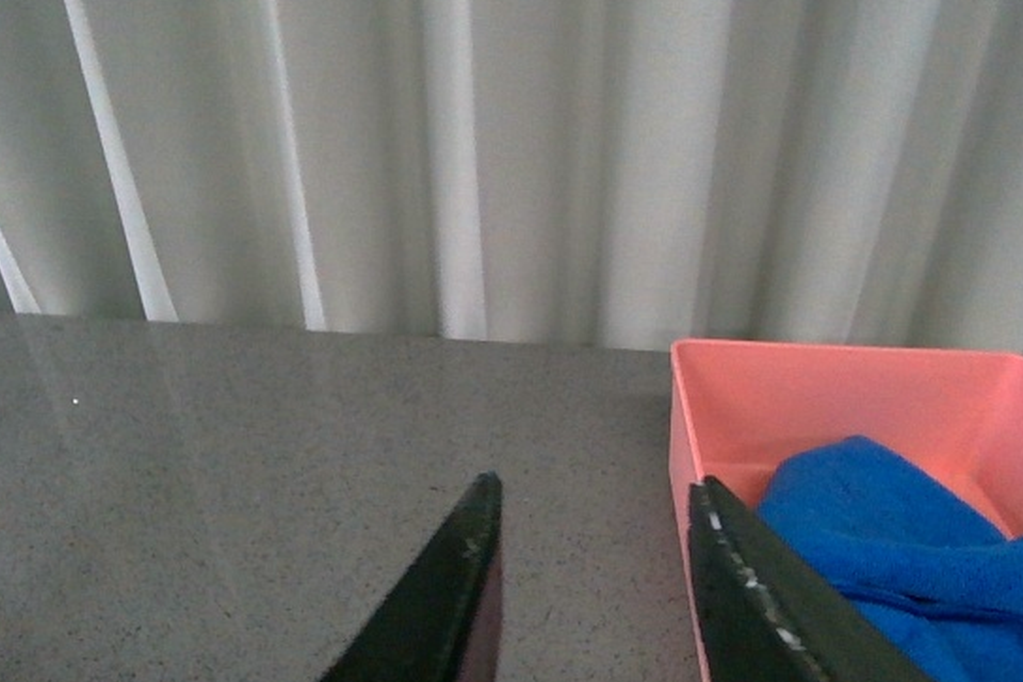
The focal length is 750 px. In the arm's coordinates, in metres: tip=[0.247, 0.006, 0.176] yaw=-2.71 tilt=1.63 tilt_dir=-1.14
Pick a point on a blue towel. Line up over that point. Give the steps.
Blue towel: at (933, 566)
Going straight down, the gripper lands: below the image
Gap right in the image ≈ 0.201 m
Gap up in the image ≈ 0.207 m
Image right, in the arm's axes = (cos(yaw), sin(yaw)) = (cos(-2.71), sin(-2.71)) = (-0.908, -0.418)
Image up, in the arm's axes = (-sin(yaw), cos(yaw)) = (0.418, -0.908)
Move = gap right × image right + gap up × image up = 0.201 × (-0.908, -0.418) + 0.207 × (0.418, -0.908) = (-0.096, -0.272) m
Goal = tip + move = (0.247, 0.006) + (-0.096, -0.272) = (0.151, -0.266) m
Length of the move = √((-0.096)² + (-0.272)²) = 0.288 m
Already lined up (within 0.02 m)? 0.288 ≥ 0.02, so no
